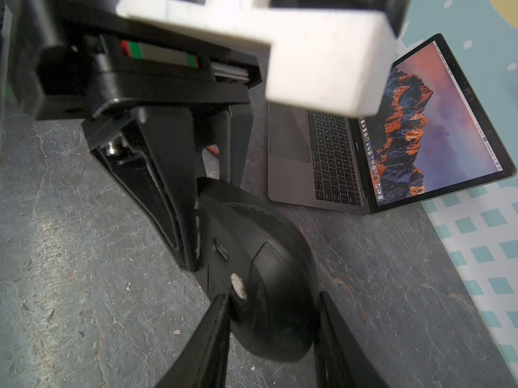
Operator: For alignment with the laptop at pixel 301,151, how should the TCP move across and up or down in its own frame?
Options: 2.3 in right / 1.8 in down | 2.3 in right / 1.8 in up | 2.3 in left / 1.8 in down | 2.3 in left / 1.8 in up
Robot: 2.3 in right / 1.8 in down
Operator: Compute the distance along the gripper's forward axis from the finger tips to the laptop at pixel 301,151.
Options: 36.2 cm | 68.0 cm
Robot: 36.2 cm
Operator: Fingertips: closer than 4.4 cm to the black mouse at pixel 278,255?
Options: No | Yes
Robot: Yes
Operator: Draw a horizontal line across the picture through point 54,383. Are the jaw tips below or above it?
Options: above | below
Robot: above
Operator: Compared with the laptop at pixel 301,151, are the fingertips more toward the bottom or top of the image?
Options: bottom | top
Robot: bottom
